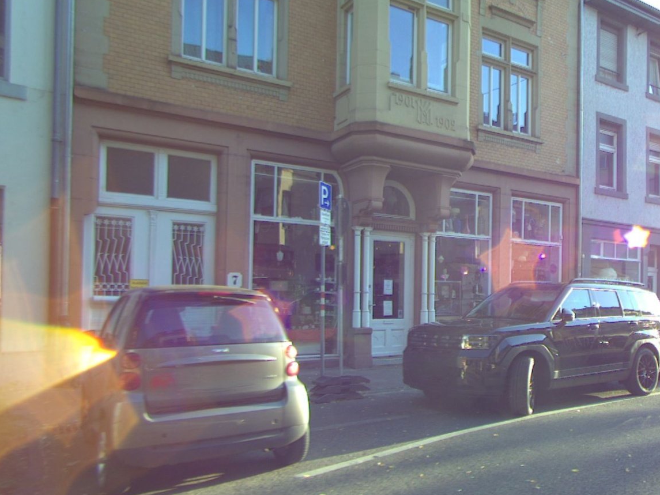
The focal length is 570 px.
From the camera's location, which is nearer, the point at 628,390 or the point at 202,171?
the point at 628,390

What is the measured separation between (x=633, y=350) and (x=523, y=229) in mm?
7493

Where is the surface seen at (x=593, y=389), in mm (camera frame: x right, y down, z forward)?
(4160, 2157, 8397)

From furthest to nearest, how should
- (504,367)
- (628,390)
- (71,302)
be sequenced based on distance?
(71,302) > (628,390) > (504,367)

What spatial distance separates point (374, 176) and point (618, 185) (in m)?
8.81

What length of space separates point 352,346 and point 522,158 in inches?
260

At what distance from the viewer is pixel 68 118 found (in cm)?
982

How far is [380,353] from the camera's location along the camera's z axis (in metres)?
11.7

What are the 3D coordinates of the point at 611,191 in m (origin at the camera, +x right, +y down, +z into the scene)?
(8.11, -1.59, 15.45)

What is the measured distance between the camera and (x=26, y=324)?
9417 mm

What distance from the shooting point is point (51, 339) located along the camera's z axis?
9.52 m

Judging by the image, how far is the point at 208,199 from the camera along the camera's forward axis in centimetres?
1090

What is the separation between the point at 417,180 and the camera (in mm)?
12209

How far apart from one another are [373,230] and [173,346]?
795 centimetres

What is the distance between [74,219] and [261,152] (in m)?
3.32

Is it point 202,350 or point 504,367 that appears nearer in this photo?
point 202,350

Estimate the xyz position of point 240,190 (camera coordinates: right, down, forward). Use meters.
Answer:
(-1.60, -1.01, 10.95)

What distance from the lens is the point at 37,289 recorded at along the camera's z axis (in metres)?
9.50

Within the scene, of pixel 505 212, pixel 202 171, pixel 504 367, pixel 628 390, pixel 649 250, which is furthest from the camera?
pixel 649 250

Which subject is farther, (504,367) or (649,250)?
(649,250)

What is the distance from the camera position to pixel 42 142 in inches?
381

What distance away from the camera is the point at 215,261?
423 inches

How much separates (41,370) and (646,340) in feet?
31.4
